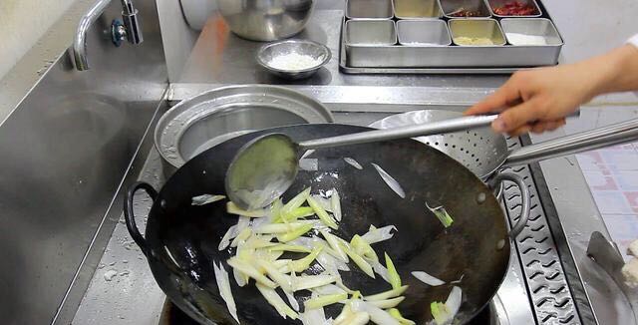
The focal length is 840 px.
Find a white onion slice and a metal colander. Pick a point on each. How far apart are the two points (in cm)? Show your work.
White onion slice: at (312, 281), depth ≈ 94.9 cm
Metal colander: at (458, 143), depth ≈ 114.5 cm
Gap in the image plane ≈ 25.4 cm
Depth gap = 114.5 - 94.9 = 19.6 cm
Total distance = √(gap in the image plane² + depth gap²) = √(25.4² + 19.6²) = 32.1 cm
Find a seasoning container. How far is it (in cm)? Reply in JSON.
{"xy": [530, 32], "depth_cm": 142.9}
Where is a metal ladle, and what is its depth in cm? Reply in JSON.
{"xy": [283, 157], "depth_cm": 99.0}
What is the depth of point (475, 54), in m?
1.309
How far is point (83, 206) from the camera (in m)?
0.983
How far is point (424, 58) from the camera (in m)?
1.318
